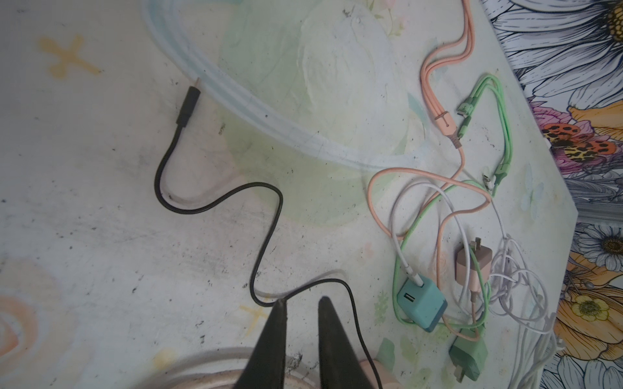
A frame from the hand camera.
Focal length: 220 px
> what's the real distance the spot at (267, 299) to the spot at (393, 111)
~0.205 meters
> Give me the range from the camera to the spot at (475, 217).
~0.325 meters
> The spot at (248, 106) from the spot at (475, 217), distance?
~0.353 meters
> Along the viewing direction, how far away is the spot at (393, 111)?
~0.228 meters
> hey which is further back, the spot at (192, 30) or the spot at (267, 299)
the spot at (267, 299)
